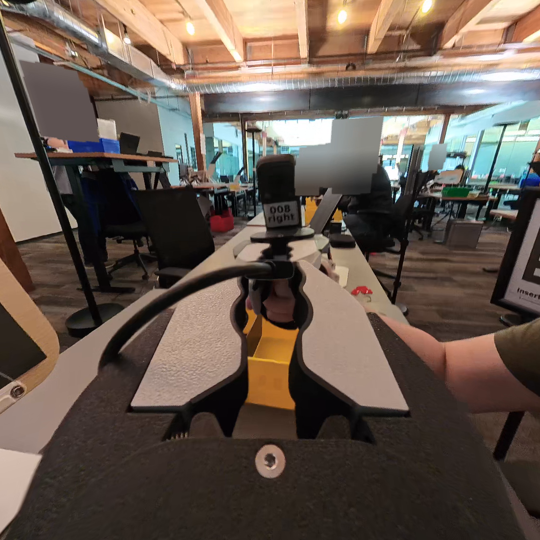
Am I right that point 194,258 is closer to the camera than point 6,320, or not?
Options: Yes | No

No

Which is farther away in this picture, point 470,508 or point 196,241?
Options: point 470,508 | point 196,241

point 196,241

Any idea how far point 350,393 is from point 6,320?
Options: 0.38 m | 0.18 m | 0.80 m

0.38 m

How far does point 367,268 lie from the point of view of this shot?
Options: 0.61 m | 1.09 m | 0.34 m

1.09 m

